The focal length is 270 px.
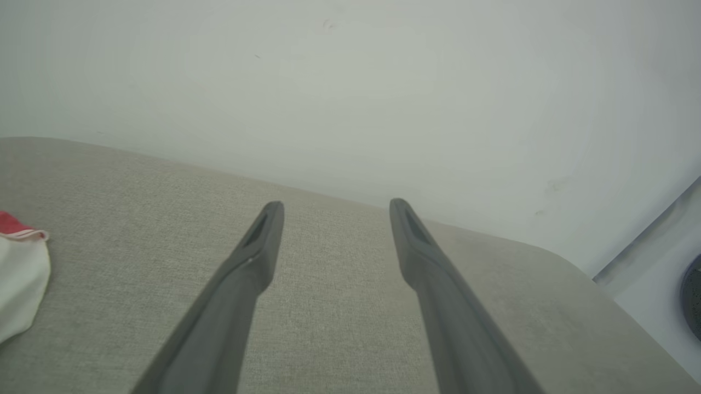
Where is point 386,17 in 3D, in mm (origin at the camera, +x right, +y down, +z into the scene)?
(69, -309, 477)

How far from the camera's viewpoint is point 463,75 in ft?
1.793

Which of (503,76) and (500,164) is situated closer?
(503,76)

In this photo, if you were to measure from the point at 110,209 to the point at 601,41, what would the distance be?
0.911 metres

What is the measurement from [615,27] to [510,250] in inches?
21.05

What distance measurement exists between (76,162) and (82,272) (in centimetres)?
19.9

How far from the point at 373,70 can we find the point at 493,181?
0.433 meters

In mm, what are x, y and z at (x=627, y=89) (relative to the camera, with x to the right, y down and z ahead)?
(685, -244, 614)

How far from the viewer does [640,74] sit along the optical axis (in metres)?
0.598

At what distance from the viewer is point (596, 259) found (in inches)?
37.52

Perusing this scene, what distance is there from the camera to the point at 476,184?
0.696m

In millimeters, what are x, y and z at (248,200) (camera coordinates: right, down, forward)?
(-136, 16, 368)

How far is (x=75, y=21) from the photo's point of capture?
1.364 feet

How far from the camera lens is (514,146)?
0.653 metres

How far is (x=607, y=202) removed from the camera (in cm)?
80.4

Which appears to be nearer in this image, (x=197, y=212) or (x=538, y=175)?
(x=197, y=212)

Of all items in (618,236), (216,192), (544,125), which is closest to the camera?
(216,192)

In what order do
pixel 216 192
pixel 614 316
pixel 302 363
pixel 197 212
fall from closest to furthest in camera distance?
pixel 302 363
pixel 197 212
pixel 216 192
pixel 614 316

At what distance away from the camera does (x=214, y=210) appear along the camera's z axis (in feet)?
1.062

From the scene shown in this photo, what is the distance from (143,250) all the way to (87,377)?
0.110 m

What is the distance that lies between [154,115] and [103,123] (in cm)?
10.3

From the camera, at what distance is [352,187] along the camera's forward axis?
0.648 meters

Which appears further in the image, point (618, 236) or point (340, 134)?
point (618, 236)
